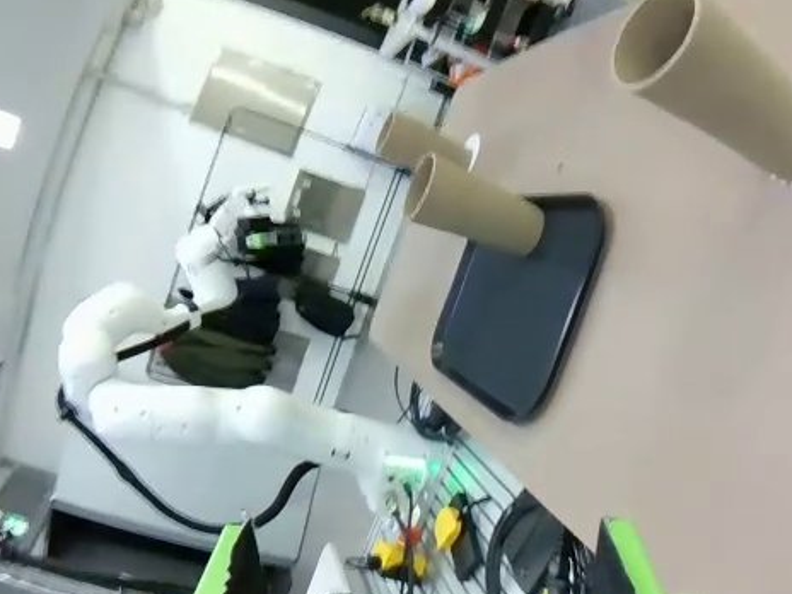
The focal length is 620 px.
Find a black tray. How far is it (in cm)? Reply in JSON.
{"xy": [509, 314], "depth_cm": 75.3}
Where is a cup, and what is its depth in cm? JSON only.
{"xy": [685, 55], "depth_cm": 30.1}
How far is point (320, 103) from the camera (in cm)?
423.0
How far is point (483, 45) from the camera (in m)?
3.001
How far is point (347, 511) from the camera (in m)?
3.900
